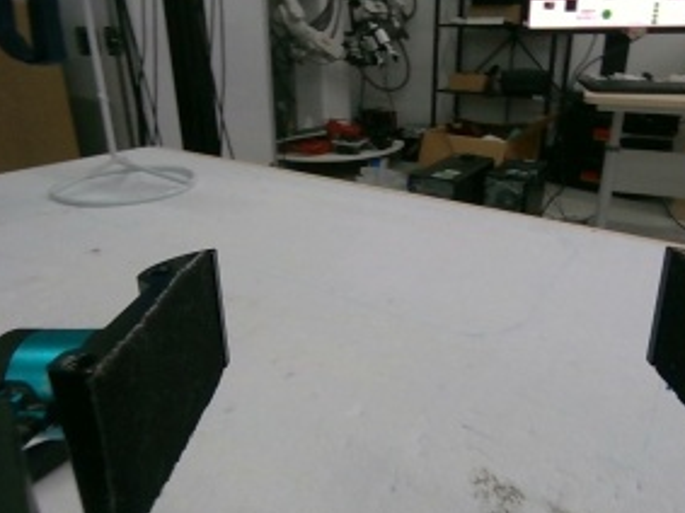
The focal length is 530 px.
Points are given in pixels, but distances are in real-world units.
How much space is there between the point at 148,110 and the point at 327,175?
179.0cm

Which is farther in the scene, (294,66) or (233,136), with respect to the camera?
(294,66)

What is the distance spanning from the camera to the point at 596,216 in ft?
5.84

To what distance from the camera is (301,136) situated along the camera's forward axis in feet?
10.38

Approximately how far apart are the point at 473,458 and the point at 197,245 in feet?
0.90

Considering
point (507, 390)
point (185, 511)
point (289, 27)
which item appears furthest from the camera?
point (289, 27)

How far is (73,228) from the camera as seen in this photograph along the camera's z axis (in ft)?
1.46

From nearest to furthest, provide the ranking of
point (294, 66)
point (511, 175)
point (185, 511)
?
point (185, 511), point (511, 175), point (294, 66)

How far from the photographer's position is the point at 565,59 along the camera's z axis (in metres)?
2.85

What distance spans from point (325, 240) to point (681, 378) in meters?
0.33

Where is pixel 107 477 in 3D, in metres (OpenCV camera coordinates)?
(-0.027, 0.026, 0.063)

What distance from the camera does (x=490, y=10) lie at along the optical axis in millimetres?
2976

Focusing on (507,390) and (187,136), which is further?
(187,136)

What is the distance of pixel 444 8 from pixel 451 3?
5.6 cm

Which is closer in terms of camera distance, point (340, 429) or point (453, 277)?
point (340, 429)

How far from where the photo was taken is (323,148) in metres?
3.17

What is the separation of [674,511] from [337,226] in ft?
1.02

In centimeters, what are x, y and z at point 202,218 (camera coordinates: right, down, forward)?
(-11.9, -3.2, 45.9)

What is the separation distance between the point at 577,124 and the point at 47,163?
2.38 meters

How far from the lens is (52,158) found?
6.504ft

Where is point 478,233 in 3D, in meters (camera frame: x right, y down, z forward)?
(0.108, -0.018, 0.410)

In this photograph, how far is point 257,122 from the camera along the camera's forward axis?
2.59 meters

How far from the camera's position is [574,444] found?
0.20m
